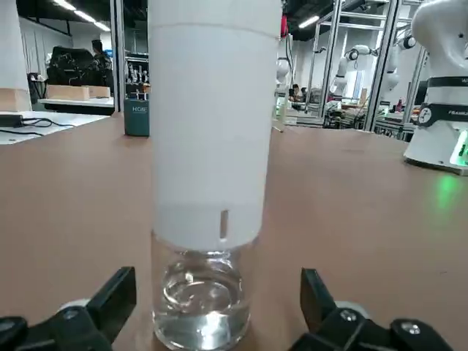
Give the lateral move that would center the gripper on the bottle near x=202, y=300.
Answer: left 0.9 cm
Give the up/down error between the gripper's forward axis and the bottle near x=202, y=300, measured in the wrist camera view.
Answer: down 1.3 cm
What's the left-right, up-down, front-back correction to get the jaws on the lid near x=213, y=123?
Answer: left 0.1 cm, up 7.8 cm and back 2.5 cm
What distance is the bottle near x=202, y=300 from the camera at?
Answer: approx. 15.0 cm
